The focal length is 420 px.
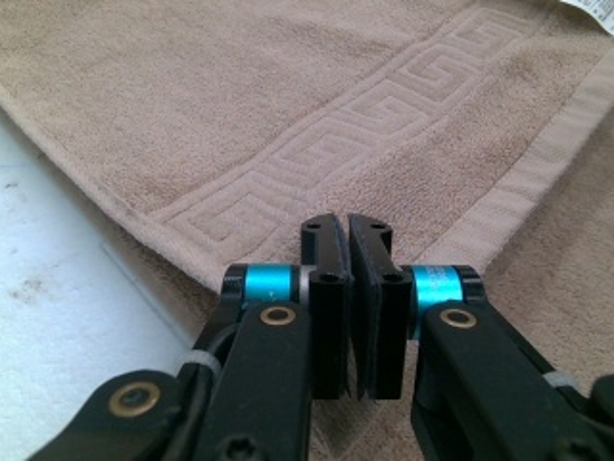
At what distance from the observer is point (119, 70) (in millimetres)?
212

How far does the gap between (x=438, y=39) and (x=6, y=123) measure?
0.236 m

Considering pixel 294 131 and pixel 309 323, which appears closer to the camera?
pixel 309 323

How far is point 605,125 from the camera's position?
231mm

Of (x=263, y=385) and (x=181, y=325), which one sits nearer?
(x=263, y=385)

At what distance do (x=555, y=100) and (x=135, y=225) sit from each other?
0.211 meters

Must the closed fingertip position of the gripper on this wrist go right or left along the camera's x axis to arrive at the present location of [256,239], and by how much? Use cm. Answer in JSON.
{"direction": "left", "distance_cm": 2.8}

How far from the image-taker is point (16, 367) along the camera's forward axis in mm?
135

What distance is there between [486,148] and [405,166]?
4.2 cm

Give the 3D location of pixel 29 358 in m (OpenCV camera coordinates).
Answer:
(-0.094, 0.043, 0.137)

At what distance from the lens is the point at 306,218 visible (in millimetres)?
167

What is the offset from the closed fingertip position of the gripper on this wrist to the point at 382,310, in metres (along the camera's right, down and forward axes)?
(0.006, 0.009, -0.034)

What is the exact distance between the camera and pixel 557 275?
0.561 feet

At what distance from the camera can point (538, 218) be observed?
0.616 feet

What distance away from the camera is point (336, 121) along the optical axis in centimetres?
20.2

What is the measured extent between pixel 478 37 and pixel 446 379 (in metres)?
0.243

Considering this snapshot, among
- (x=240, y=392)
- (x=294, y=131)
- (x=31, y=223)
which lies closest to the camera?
(x=240, y=392)

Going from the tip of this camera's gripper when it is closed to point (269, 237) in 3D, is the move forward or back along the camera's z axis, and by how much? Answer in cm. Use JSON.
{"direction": "forward", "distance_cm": 4.8}

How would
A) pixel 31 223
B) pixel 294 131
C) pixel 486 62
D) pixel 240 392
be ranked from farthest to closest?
pixel 486 62
pixel 294 131
pixel 31 223
pixel 240 392

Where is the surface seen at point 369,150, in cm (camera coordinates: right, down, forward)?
(2.8, -3.7, 19.1)

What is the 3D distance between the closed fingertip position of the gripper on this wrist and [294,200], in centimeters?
6.4

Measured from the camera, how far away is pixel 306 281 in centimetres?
8.5

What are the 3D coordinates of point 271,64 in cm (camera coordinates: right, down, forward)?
(-1.9, -8.9, 22.2)

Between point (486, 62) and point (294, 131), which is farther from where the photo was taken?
point (486, 62)

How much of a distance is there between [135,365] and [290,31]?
195 millimetres

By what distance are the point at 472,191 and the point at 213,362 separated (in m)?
0.148

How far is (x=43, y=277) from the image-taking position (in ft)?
0.505
